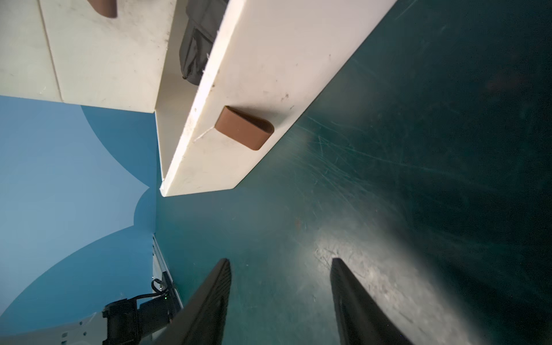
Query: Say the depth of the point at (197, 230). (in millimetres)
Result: 338 millimetres
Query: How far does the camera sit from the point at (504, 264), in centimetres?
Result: 7.4 centimetres
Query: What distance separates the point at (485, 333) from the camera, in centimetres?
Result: 7.8 centimetres
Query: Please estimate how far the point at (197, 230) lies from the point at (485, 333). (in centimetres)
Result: 34.4 centimetres
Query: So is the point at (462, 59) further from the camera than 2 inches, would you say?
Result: yep
